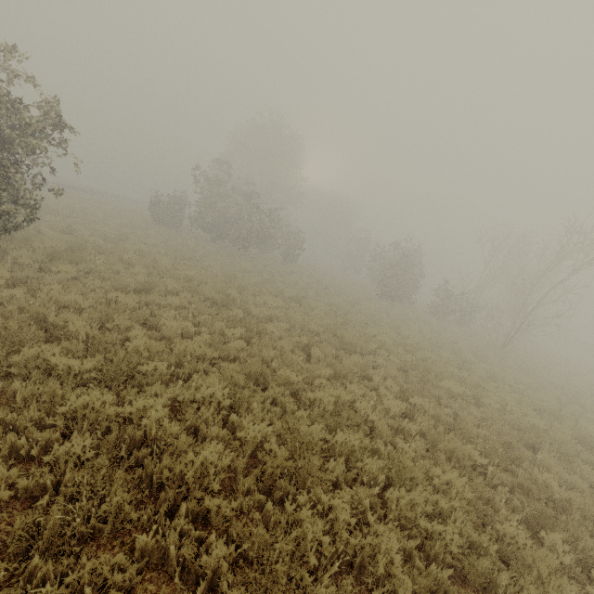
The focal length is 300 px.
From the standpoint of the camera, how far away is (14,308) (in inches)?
252

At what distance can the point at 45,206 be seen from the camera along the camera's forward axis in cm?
1822

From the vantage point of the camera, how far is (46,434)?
384 cm

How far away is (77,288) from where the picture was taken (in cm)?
831

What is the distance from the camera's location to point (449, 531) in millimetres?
4180

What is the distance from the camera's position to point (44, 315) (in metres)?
6.87

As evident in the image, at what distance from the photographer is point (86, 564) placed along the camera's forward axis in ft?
8.41

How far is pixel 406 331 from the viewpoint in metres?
16.6

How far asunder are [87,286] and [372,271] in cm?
3056

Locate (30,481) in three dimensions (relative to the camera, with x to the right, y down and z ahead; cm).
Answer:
(-298, 206, 332)

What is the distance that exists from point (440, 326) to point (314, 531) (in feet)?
82.3

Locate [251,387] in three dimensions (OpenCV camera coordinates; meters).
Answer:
(-0.99, 1.99, 6.54)

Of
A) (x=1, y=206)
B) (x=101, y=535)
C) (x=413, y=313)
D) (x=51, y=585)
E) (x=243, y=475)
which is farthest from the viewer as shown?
(x=413, y=313)

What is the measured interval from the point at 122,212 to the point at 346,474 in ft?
105

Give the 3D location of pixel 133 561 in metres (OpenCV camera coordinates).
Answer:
(-1.69, 2.74, 3.07)

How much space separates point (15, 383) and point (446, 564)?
6.75 metres

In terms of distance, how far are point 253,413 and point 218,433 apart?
903 mm

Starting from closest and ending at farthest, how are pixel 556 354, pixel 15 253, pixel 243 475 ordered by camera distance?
pixel 243 475 < pixel 15 253 < pixel 556 354

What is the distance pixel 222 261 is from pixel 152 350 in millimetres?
14753

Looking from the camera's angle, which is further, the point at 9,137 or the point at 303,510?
the point at 9,137

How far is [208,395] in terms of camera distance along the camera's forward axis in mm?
5316

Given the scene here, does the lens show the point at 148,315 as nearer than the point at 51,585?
No

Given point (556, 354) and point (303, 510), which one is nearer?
point (303, 510)
